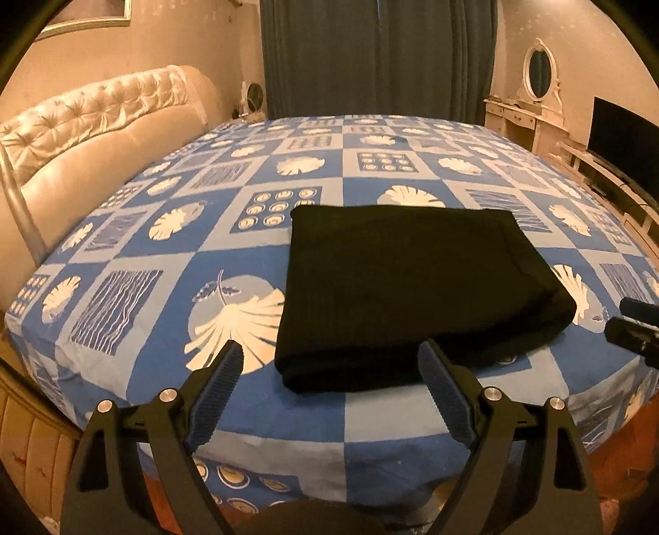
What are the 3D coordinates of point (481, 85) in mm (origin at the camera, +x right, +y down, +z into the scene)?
(1844, -2320, 1998)

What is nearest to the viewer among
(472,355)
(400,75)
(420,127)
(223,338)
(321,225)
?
(472,355)

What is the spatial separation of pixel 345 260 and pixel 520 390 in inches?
8.49

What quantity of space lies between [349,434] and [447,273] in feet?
0.54

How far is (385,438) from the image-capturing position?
0.16 metres

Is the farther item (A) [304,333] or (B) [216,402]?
(A) [304,333]

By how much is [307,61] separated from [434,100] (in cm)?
152.7

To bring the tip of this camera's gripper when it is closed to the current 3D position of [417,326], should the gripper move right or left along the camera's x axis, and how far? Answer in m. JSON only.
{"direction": "right", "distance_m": 0.066}

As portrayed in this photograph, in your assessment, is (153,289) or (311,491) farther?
(153,289)

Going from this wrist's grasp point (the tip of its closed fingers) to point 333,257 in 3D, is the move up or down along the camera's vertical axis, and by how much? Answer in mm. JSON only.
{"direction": "up", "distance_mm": 52}

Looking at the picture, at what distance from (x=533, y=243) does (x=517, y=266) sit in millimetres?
196

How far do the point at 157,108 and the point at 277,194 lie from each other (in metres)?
1.15

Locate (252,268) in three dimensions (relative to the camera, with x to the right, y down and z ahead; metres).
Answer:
(-0.100, -0.008, 0.316)

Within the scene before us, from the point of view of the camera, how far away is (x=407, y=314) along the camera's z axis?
0.19 meters

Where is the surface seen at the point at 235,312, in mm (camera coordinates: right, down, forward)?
(-103, 40, 262)

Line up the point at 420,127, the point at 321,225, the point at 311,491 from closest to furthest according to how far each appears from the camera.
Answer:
the point at 311,491, the point at 321,225, the point at 420,127

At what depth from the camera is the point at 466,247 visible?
0.24m

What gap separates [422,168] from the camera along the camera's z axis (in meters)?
0.58

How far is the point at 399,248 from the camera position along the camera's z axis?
9.58 inches

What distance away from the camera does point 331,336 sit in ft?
0.58

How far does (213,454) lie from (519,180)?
865mm

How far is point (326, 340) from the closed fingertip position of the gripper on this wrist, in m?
0.05

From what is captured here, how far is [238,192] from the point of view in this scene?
51.6cm

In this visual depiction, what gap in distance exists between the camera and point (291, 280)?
242 mm

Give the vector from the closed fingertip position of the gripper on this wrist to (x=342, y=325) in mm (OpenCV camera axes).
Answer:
(10, 3, 54)

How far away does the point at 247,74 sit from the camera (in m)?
2.08

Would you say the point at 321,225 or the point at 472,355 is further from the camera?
the point at 321,225
